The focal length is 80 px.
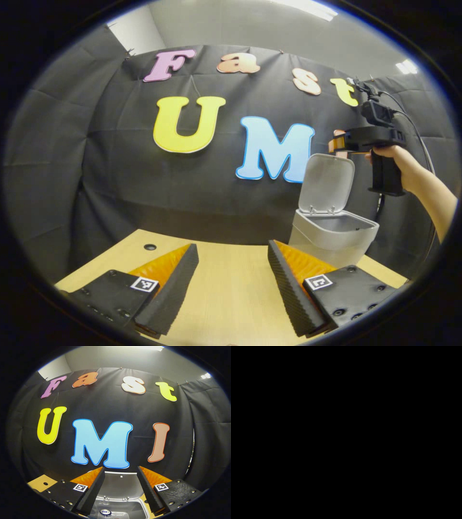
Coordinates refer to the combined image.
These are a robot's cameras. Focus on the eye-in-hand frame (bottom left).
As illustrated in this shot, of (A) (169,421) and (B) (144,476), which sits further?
(A) (169,421)

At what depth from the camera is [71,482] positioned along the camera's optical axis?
6.4 cm

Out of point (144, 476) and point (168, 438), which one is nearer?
point (144, 476)

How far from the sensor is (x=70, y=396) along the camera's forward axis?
41.3 centimetres

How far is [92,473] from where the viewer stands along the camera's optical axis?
0.361 ft

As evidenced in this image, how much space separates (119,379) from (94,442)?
0.55 meters

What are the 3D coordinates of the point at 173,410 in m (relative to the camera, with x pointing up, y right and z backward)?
(0.202, 0.445, -0.435)

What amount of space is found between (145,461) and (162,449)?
14.5 cm

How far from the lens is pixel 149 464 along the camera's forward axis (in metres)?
0.41

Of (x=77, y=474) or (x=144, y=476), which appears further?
(x=77, y=474)

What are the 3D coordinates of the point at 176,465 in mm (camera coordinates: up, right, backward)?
(-289, 470, -400)

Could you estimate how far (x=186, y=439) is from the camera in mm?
394

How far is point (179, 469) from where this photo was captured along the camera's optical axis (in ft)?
1.25

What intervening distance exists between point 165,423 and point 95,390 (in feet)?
1.72

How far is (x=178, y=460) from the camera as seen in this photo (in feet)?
1.31

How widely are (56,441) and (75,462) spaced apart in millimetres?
199

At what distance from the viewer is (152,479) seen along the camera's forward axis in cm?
8.2
